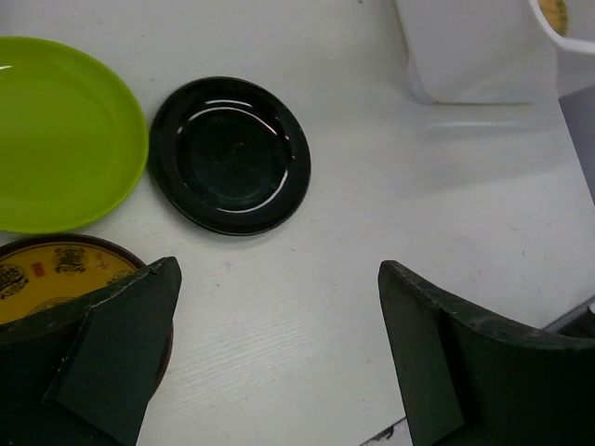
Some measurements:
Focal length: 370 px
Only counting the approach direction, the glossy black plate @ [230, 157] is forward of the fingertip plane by 184mm.
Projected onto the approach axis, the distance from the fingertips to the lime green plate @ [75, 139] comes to 151mm.
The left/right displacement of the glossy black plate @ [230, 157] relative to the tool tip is 52mm to the left.
